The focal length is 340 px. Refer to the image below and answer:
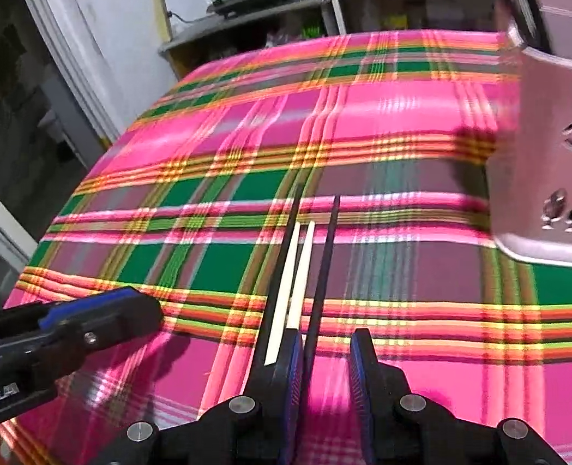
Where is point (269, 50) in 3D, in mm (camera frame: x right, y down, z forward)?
(-38, -327, 541)

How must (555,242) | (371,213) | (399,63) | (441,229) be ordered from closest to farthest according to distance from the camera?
1. (555,242)
2. (441,229)
3. (371,213)
4. (399,63)

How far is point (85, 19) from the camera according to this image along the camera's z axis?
872 mm

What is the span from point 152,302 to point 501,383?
162 millimetres

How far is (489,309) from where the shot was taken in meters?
0.136

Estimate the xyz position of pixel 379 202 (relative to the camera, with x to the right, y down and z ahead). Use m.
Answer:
(0.059, -0.019, 0.205)

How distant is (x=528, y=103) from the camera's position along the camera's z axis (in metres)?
0.100

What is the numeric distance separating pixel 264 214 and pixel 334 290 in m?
0.083

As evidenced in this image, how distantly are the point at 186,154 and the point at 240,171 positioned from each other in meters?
0.087

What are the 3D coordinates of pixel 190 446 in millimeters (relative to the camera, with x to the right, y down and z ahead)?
(-24, 50, 66)

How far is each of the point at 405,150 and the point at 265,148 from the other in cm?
12.2

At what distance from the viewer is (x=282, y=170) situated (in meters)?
0.261

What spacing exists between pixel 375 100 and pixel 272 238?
0.177 metres

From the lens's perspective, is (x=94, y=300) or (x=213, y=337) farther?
(x=213, y=337)

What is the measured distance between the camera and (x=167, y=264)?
232mm

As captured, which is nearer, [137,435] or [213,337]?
[137,435]

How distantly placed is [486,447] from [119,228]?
31.2 centimetres

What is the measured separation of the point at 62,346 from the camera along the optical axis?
10.0cm

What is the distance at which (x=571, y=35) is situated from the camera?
0.297 feet

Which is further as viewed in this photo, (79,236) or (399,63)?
(399,63)

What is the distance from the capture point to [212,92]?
45.0 centimetres

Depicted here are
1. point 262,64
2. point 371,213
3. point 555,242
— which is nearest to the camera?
point 555,242

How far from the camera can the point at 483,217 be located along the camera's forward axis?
172mm
